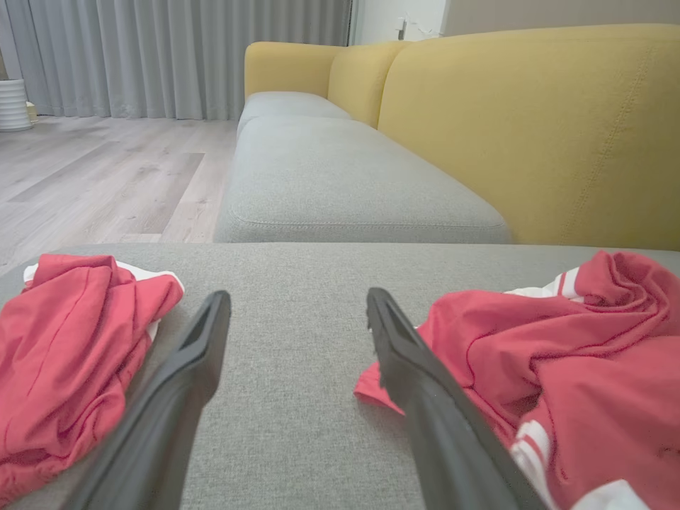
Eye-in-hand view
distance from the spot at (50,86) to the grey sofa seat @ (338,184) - 386cm
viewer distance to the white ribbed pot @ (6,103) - 233cm
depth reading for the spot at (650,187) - 62cm
